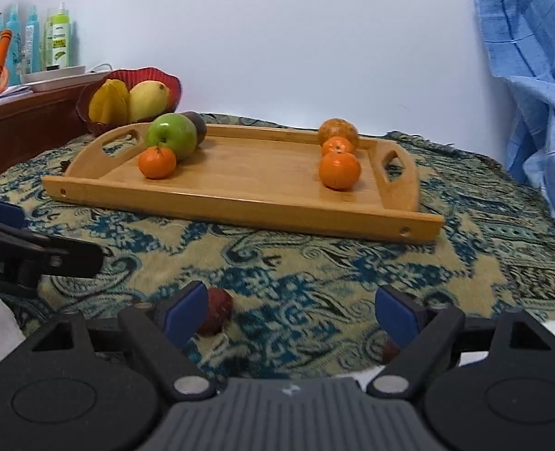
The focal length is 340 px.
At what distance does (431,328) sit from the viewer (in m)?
0.08

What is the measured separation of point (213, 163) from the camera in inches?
15.13

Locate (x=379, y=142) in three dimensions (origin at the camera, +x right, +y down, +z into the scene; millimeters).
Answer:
(140, -114, 444)

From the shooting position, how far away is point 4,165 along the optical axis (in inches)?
17.86

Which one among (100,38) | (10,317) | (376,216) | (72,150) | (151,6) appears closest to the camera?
(10,317)

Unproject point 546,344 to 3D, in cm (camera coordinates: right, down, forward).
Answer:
(6.2, 2.9, 5.7)

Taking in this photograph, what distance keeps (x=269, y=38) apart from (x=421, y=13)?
35.1 cm

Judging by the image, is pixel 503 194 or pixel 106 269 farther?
pixel 503 194

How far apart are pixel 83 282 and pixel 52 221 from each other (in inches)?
4.09

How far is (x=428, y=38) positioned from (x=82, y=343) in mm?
797

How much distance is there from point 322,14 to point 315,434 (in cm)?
77.7

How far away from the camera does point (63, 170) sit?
38.0cm

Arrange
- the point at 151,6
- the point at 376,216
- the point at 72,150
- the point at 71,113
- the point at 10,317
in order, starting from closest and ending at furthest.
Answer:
the point at 10,317 → the point at 376,216 → the point at 72,150 → the point at 71,113 → the point at 151,6

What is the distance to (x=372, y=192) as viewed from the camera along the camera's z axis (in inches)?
12.97

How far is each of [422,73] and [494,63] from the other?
0.17 m

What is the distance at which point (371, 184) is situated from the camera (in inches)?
13.79

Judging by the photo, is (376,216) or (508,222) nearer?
(376,216)

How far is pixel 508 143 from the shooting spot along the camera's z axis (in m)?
0.68

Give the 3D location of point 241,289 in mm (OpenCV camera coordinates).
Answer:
(-24, 41, 218)

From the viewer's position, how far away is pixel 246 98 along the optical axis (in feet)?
2.49

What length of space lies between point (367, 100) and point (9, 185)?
0.70 metres

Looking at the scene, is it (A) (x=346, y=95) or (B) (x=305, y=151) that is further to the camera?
(A) (x=346, y=95)

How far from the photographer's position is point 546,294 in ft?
0.67
